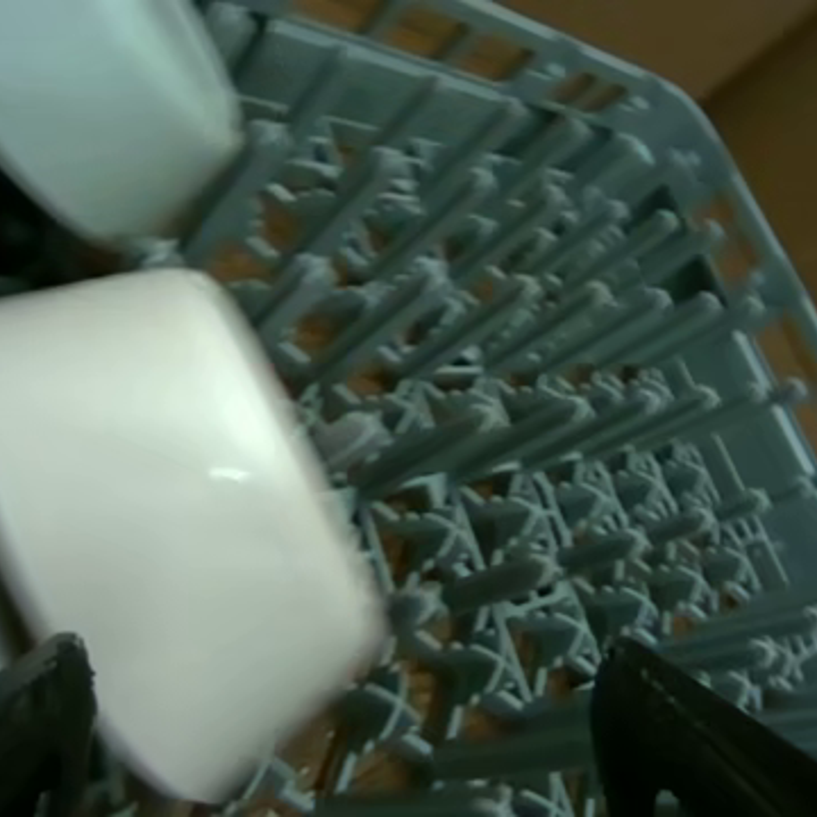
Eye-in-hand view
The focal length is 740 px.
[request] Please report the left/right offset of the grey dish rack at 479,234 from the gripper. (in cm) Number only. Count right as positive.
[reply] 7.7
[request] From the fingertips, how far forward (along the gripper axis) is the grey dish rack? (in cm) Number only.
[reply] 35.3
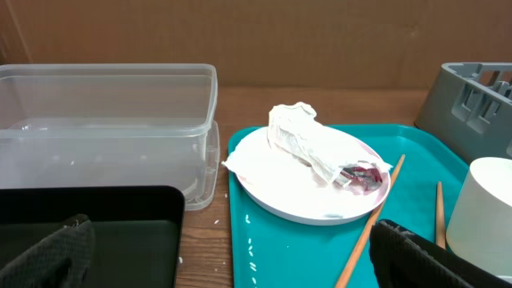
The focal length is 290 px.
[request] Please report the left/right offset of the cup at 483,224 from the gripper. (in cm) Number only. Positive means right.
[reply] 20.2
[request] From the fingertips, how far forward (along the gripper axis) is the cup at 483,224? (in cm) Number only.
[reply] 10.3
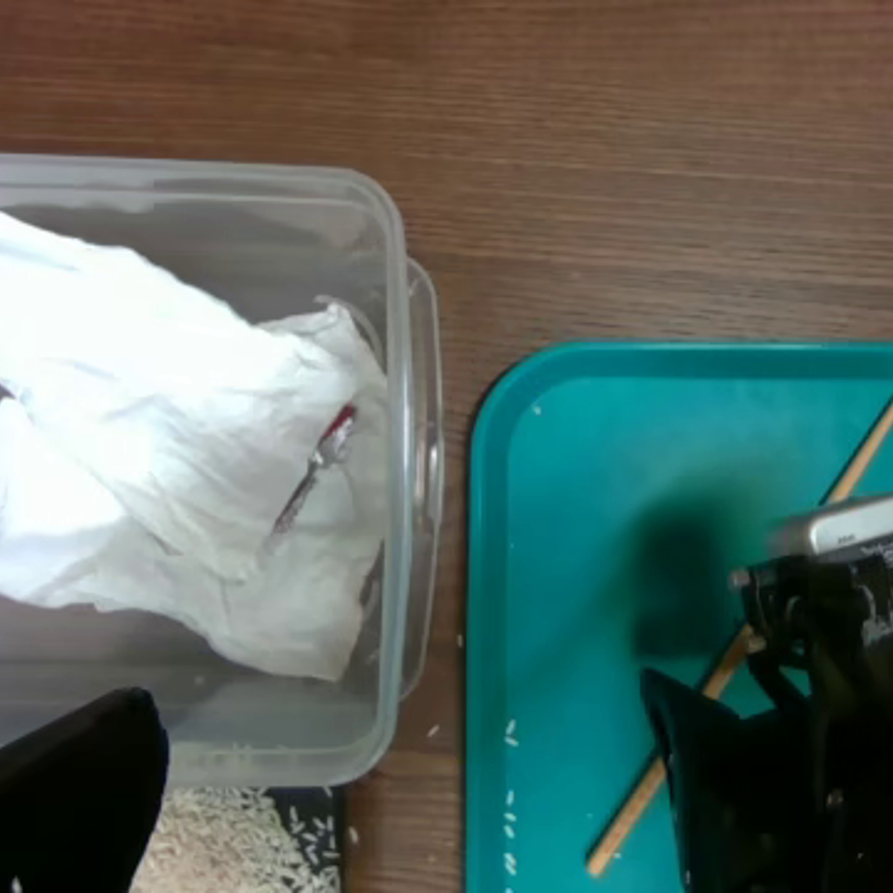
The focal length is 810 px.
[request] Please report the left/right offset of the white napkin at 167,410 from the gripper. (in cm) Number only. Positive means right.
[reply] -14.0
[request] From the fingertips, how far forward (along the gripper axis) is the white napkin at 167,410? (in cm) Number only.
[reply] 19.8
